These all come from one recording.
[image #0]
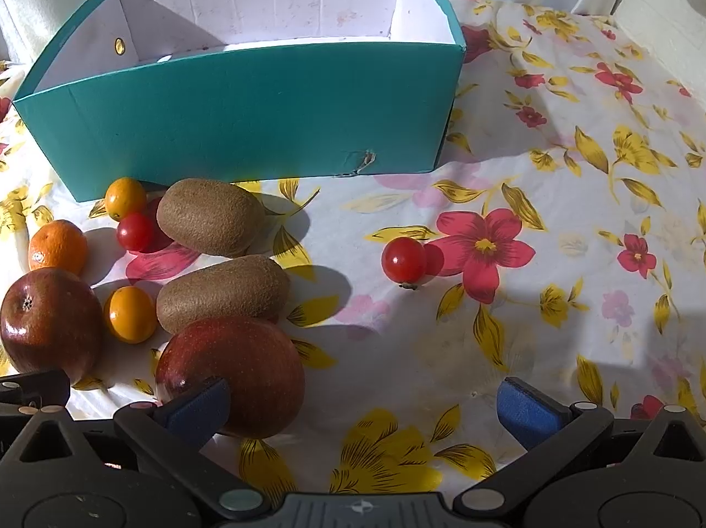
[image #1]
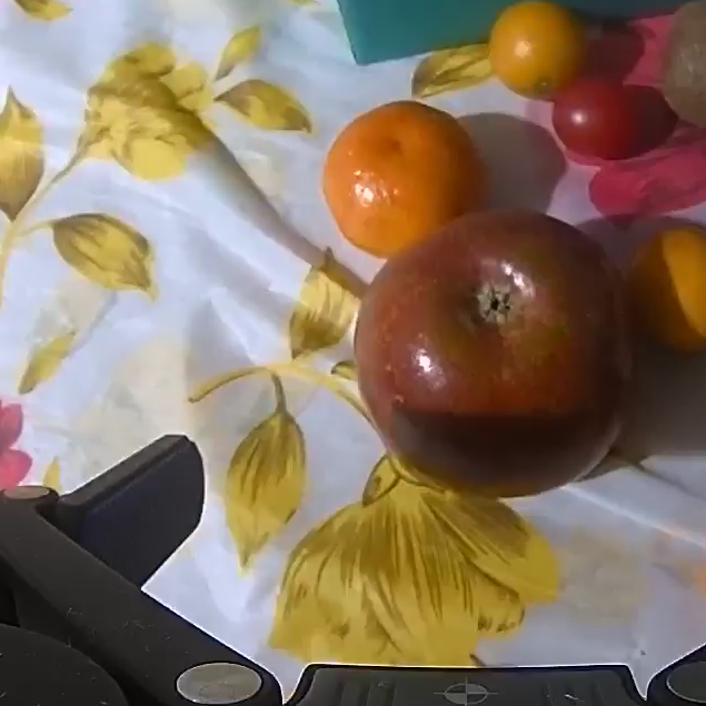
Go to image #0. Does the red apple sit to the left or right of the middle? left
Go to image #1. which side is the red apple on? right
